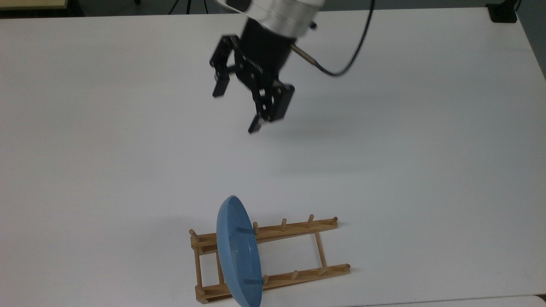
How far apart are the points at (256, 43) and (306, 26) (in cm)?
7.0
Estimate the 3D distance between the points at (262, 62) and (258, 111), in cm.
7.8
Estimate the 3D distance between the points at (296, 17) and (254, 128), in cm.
18.4
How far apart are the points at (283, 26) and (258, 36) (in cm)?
3.9
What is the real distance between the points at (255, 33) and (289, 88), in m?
0.09
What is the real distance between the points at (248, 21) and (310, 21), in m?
0.08
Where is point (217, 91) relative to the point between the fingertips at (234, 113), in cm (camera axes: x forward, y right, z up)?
0.2, -2.8, 3.5
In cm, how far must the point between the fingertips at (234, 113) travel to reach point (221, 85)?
4.9
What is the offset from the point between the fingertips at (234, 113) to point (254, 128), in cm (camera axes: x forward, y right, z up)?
-2.9, 3.4, -2.6
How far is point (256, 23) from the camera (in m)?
0.51
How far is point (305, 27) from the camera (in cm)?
49.5
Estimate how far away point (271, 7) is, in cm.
46.7
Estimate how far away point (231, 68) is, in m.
0.57
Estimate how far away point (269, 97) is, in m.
0.57
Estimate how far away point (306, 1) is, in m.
0.47
